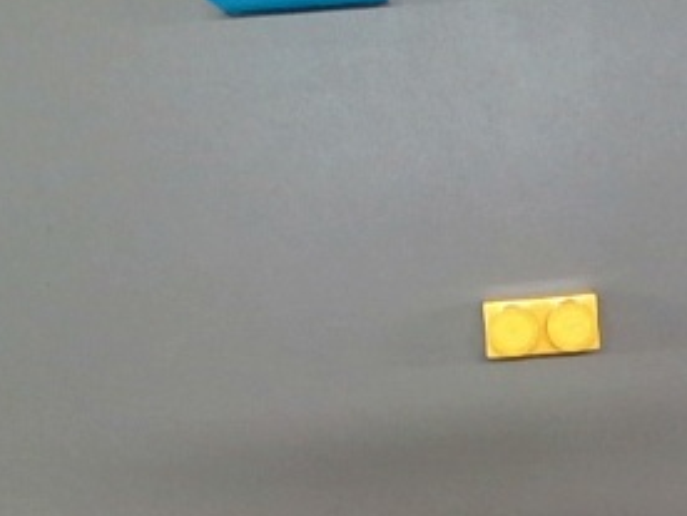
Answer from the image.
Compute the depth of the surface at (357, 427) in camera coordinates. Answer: 57.1 cm
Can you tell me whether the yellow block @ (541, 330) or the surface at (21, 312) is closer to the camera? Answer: the yellow block @ (541, 330)
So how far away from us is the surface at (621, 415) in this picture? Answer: 55.0 cm
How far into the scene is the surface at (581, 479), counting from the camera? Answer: 55.4 cm
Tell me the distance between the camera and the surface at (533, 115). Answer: 55.1 cm
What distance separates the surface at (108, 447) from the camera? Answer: 59.2 cm
